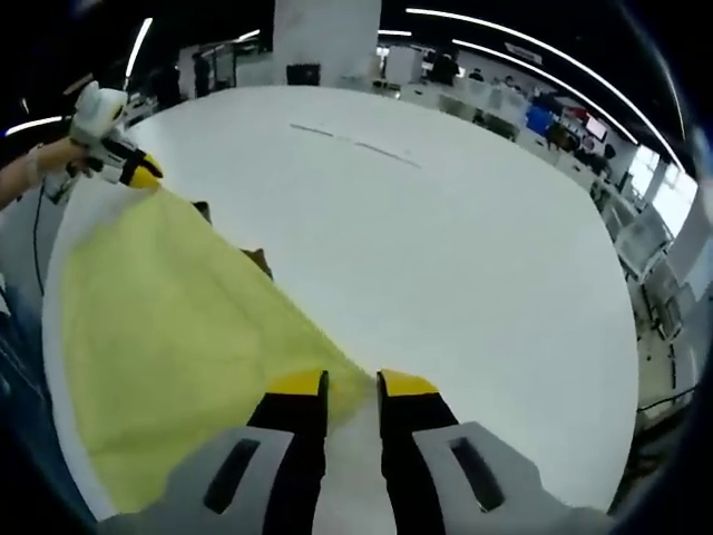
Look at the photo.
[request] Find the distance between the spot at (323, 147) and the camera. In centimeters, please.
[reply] 33.0 cm.
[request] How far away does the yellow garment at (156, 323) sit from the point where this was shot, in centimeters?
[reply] 12.3 cm.
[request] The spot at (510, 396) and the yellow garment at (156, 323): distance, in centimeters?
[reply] 24.9 cm.
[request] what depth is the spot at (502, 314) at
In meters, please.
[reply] 0.154 m.
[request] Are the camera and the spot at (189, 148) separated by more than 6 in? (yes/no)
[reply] Yes.
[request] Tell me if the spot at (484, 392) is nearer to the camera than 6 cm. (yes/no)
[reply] No.
